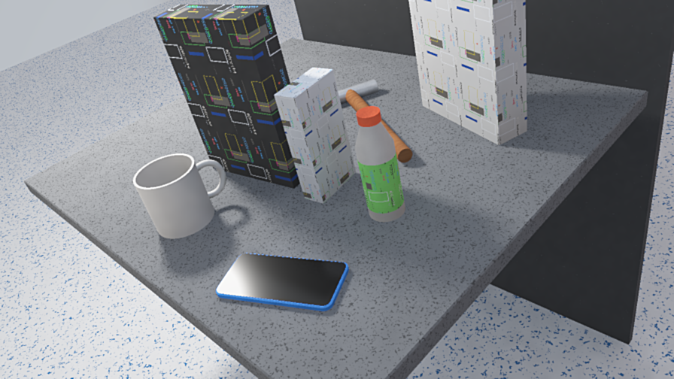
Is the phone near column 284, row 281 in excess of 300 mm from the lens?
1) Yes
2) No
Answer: 1
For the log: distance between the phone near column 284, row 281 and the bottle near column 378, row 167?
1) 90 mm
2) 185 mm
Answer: 2
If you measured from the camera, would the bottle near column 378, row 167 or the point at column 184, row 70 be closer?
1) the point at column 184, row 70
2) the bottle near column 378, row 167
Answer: 2
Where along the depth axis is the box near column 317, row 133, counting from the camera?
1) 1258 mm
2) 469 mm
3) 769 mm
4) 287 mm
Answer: 3
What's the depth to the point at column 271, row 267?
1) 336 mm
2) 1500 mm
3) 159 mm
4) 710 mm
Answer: 4
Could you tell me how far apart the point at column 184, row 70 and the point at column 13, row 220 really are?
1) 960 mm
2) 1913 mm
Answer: 2
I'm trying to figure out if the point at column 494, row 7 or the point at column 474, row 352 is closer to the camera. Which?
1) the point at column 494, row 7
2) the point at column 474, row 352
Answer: 1
